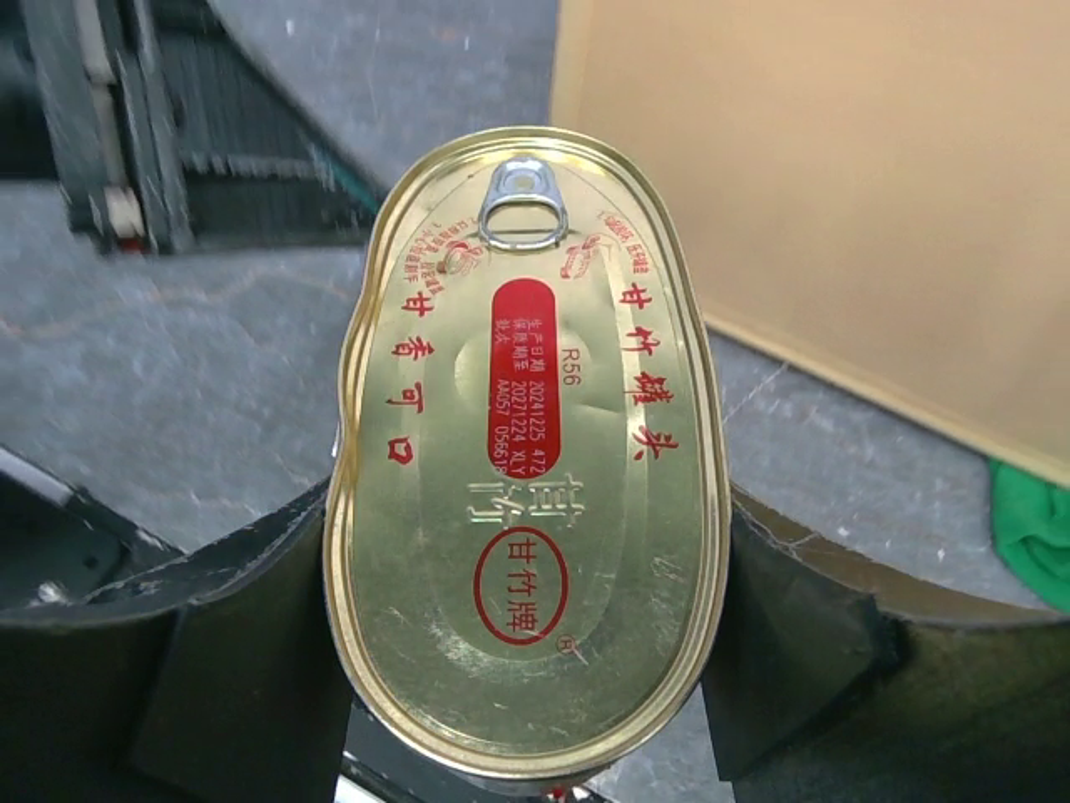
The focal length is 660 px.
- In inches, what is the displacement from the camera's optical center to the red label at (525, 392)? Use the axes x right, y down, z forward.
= [-0.1, -0.1, 4.6]
